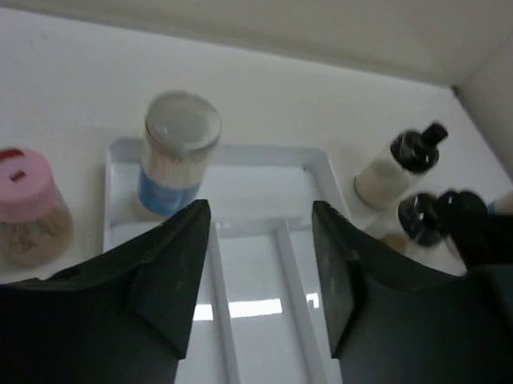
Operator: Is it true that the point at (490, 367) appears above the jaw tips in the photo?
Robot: No
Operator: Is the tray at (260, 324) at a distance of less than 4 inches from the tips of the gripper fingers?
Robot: No
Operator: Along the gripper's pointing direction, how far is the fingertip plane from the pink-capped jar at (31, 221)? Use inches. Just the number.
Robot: 2.3
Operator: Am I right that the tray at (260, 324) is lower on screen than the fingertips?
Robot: Yes
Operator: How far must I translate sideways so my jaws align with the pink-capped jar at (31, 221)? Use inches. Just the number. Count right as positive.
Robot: -6.9
